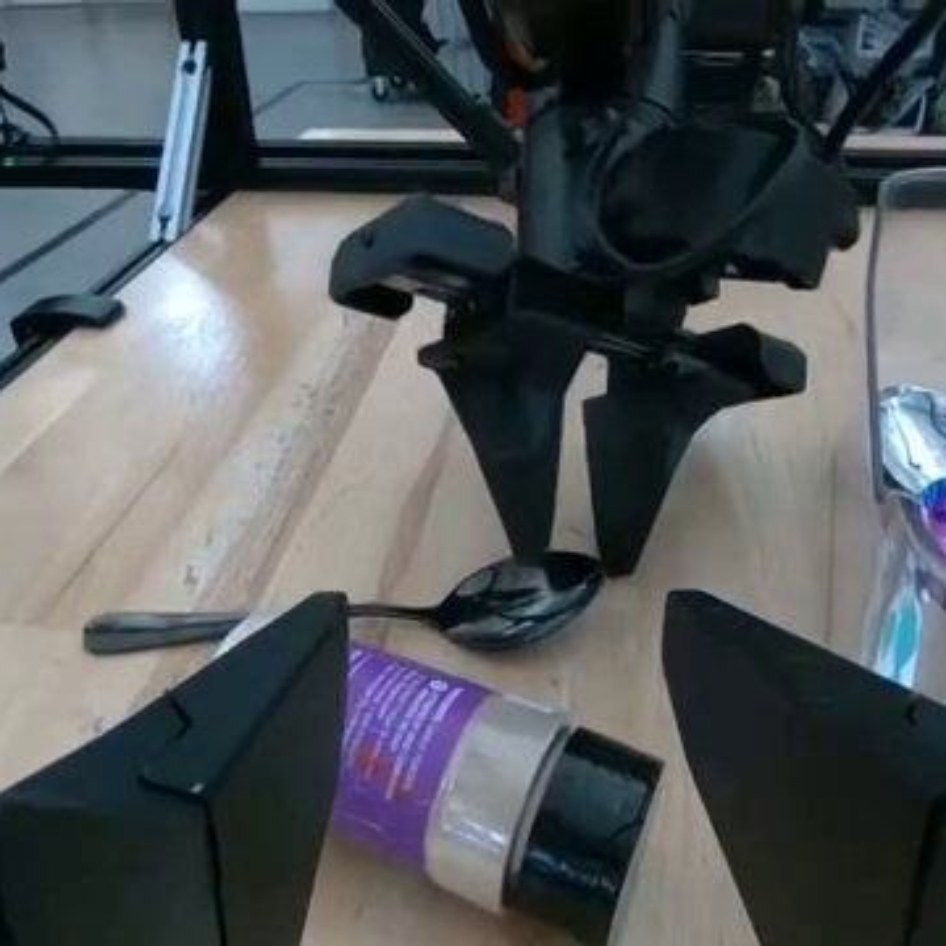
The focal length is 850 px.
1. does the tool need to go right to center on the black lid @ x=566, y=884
Yep.
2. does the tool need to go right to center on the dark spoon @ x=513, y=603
Yep.
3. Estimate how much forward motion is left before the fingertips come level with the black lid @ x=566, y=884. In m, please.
0.038
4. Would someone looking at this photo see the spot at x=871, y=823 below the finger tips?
Yep.
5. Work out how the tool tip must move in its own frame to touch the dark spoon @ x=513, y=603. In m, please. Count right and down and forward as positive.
0.018, 0.076, 0.142
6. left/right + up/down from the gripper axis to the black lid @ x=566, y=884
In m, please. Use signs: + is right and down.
0.019, 0.085
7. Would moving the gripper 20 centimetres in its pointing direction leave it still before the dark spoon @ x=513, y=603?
Nope.
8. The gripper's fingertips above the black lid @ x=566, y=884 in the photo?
Yep.
